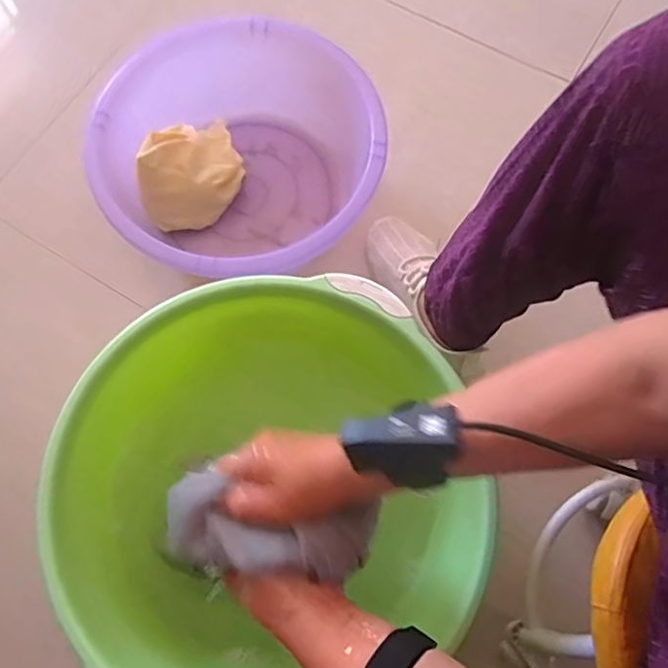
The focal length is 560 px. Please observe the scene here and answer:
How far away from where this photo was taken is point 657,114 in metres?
0.33

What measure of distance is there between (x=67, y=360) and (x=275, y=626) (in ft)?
1.47

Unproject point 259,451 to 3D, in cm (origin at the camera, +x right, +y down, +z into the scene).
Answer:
(-5.4, 8.5, 40.4)

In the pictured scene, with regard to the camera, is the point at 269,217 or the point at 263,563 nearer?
the point at 263,563

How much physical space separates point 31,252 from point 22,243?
0.062 feet

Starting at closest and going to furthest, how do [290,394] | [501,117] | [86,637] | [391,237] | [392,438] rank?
1. [392,438]
2. [86,637]
3. [290,394]
4. [391,237]
5. [501,117]

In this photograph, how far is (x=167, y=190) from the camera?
67.5 centimetres

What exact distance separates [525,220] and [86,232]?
1.812ft

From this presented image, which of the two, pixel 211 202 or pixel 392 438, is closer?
pixel 392 438

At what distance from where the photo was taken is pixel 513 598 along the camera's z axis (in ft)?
2.02

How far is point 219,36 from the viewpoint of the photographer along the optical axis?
0.71m

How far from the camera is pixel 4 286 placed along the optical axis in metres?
0.70

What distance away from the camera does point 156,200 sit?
678mm

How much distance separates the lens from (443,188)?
0.77 metres

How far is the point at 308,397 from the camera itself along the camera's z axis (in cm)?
59.0

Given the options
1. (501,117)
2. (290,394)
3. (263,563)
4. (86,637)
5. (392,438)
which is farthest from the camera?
(501,117)

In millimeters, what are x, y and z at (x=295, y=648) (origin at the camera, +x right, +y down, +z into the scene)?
(-26, 209, 371)

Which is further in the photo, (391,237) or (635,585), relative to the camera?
(391,237)

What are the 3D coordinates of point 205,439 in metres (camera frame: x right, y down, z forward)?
(-0.134, 0.109, 0.576)

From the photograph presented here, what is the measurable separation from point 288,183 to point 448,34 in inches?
13.43

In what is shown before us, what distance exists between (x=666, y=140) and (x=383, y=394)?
33.5 cm

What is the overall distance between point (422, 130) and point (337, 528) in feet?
1.92

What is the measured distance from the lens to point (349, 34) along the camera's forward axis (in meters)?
0.81
